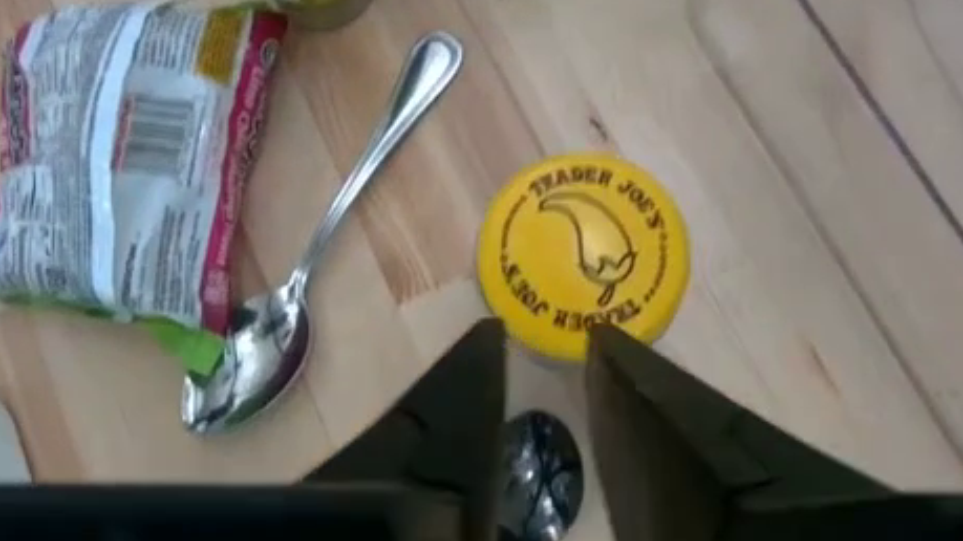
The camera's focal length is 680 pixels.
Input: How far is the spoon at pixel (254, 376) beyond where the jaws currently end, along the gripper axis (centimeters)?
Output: About 11.5 centimeters
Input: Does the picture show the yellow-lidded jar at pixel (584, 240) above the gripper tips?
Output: Yep
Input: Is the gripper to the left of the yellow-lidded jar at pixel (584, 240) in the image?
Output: Yep
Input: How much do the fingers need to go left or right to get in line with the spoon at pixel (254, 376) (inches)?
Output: Left: 3.7 inches
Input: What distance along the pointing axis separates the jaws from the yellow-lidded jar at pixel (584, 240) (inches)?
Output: About 2.1 inches
